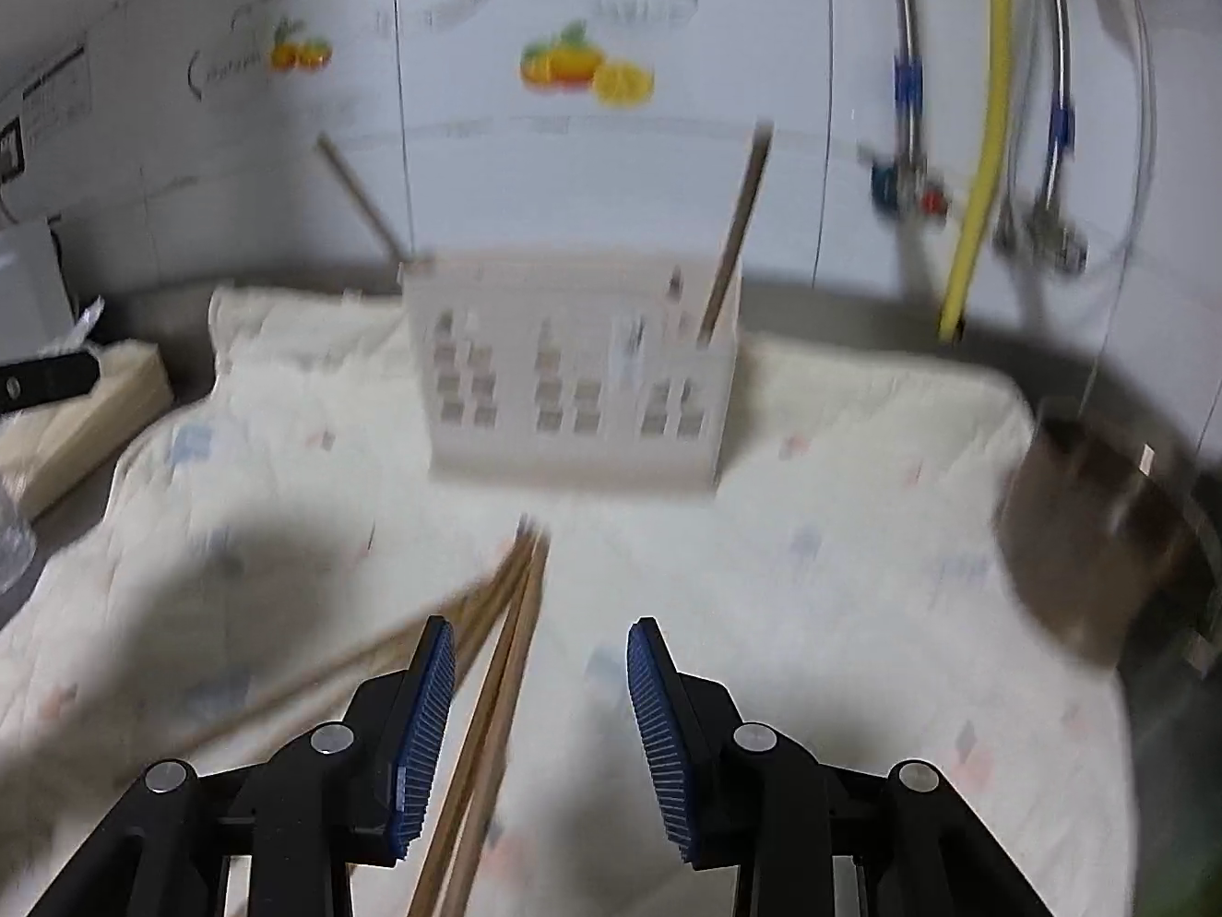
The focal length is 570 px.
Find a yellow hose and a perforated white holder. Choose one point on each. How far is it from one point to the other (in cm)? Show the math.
Yellow hose: pixel (955, 290), depth ≈ 34.1 cm
Perforated white holder: pixel (561, 364), depth ≈ 31.1 cm
Offset in the image plane ≈ 33.3 cm
Depth offset = 34.1 − 31.1 = 3.0 cm
Distance = √(offset in the image plane² + depth offset²) = √(33.3² + 3.0²) = 33.4 cm
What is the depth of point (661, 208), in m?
0.387
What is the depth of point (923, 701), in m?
0.219
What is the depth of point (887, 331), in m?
0.372
